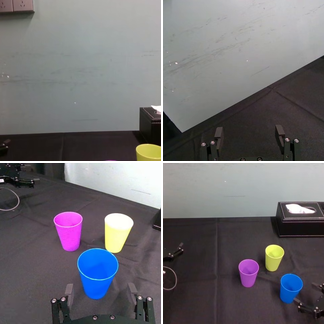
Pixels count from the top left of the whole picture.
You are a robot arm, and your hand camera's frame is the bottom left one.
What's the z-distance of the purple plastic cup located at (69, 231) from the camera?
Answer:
28.3 cm
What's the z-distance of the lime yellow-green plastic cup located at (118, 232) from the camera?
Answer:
27.3 cm
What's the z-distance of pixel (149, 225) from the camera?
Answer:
41.8 cm
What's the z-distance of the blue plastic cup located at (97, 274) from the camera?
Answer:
26.5 cm
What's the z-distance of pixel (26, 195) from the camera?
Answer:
59.9 cm
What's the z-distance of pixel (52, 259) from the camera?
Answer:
31.9 cm
